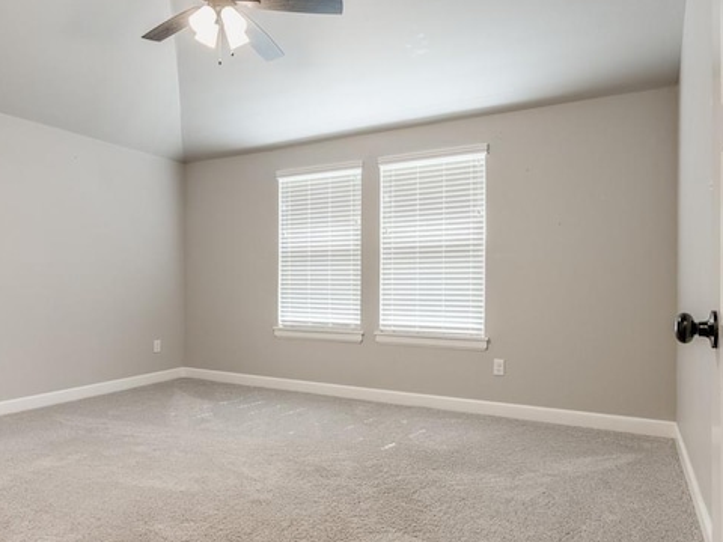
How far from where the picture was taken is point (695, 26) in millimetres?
2647

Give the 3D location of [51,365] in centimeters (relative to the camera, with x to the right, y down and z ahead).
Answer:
(-268, 81, 437)

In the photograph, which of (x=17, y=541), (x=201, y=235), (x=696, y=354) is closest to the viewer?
(x=17, y=541)

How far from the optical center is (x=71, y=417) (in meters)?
3.92

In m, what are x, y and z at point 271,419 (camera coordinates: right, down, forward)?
(-0.70, 1.14, 4.02)

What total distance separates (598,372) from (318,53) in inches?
121

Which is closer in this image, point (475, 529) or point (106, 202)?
point (475, 529)

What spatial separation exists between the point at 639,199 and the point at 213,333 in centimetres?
409

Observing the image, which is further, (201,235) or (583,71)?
(201,235)

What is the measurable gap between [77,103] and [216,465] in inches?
125

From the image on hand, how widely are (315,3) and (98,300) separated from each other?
11.7 feet

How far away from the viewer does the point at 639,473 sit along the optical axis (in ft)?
9.88

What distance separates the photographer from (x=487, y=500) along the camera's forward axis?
259cm

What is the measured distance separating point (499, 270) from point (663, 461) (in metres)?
1.68

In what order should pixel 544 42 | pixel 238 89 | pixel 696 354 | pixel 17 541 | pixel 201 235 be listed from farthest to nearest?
pixel 201 235
pixel 238 89
pixel 544 42
pixel 696 354
pixel 17 541

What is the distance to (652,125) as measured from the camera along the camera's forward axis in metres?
3.85

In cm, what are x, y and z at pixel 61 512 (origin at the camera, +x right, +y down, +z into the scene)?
(-137, 110, 230)

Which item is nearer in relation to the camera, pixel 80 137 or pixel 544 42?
pixel 544 42

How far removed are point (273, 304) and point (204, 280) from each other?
933mm

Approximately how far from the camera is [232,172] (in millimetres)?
5486

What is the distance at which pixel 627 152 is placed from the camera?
391 cm

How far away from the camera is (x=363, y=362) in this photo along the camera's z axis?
4780 millimetres

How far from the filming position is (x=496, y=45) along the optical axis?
354cm
